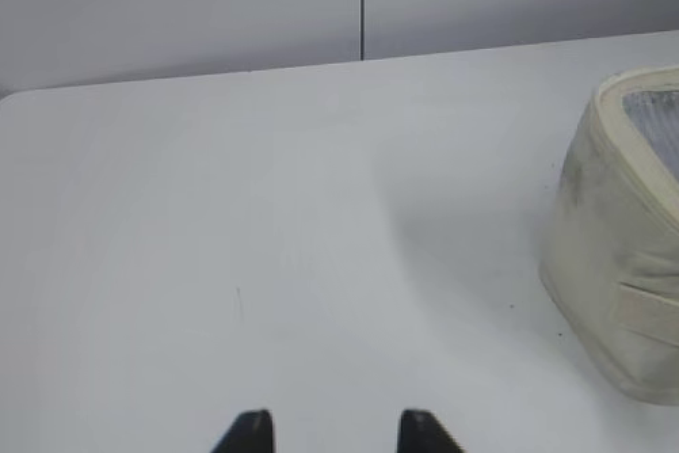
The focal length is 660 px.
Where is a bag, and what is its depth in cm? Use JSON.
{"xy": [655, 247], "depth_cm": 33.0}
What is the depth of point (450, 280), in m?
0.487
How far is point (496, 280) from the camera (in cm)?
48.5
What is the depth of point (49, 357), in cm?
45.4
